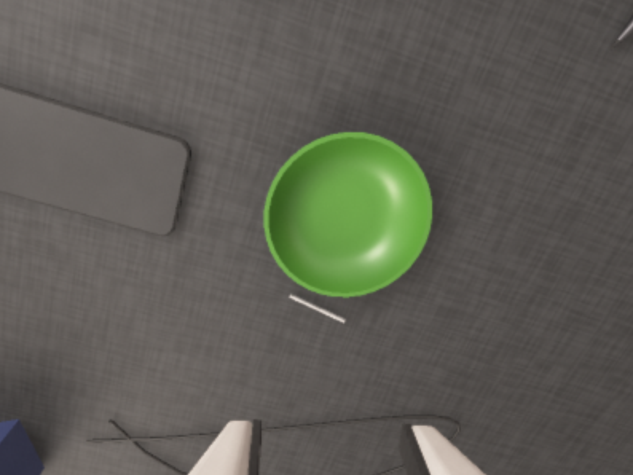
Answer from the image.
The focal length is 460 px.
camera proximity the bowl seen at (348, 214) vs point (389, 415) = bowl seen at (348, 214)
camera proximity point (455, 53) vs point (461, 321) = point (455, 53)
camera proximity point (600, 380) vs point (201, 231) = point (201, 231)
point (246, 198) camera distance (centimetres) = 32
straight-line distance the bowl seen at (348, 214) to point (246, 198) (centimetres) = 7
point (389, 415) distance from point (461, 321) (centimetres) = 10
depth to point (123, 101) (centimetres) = 30
